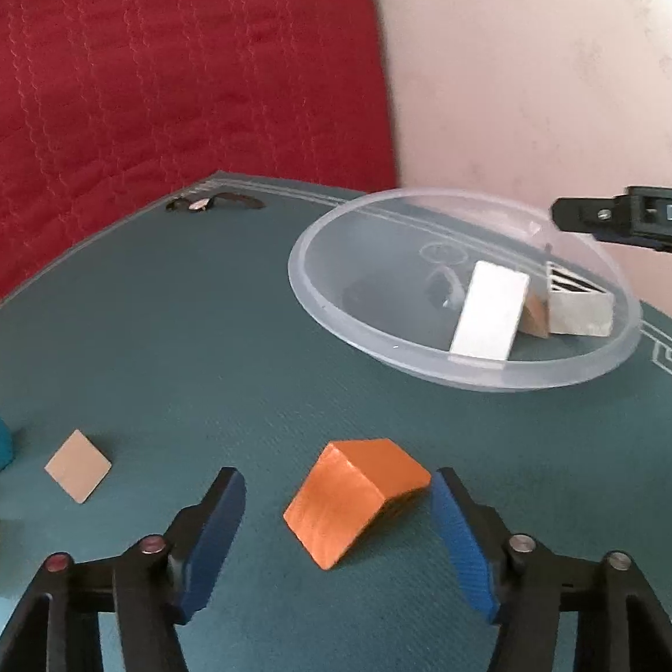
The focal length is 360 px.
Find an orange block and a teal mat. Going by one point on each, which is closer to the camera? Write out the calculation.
Orange block: at (356, 502), depth ≈ 11.1 cm
Teal mat: at (223, 332), depth ≈ 21.9 cm
Comparison: 11.1 < 21.9
Closer to the camera: orange block
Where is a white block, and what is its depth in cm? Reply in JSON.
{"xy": [492, 309], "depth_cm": 16.8}
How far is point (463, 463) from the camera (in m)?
0.14
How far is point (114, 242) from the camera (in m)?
0.39
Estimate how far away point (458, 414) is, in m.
0.16
